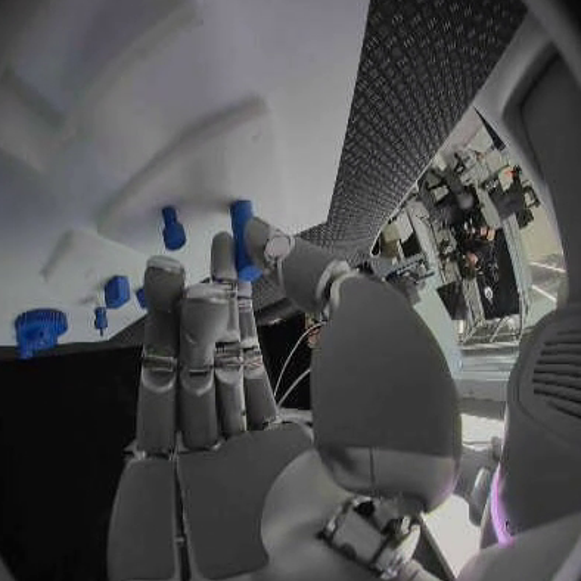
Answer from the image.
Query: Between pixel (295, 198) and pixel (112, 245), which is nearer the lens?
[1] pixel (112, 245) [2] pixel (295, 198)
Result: 1
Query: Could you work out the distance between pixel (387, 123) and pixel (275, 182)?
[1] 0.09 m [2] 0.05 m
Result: 1
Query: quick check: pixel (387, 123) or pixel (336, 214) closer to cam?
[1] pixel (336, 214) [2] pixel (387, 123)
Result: 2
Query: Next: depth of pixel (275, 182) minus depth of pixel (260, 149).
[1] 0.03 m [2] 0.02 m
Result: 1
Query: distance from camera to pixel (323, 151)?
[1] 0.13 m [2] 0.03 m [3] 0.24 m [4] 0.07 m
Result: 1
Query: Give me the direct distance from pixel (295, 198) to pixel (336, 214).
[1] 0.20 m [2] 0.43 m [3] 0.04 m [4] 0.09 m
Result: 4
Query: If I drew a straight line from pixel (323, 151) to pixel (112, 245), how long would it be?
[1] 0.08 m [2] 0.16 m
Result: 2
